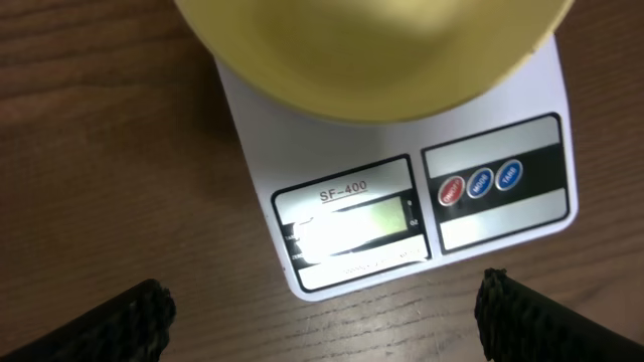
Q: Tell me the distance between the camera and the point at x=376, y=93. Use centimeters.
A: ~12.3 centimeters.
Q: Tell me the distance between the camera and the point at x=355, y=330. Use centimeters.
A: ~18.4 centimeters.
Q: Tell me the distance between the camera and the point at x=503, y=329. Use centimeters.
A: ~8.1 centimeters.
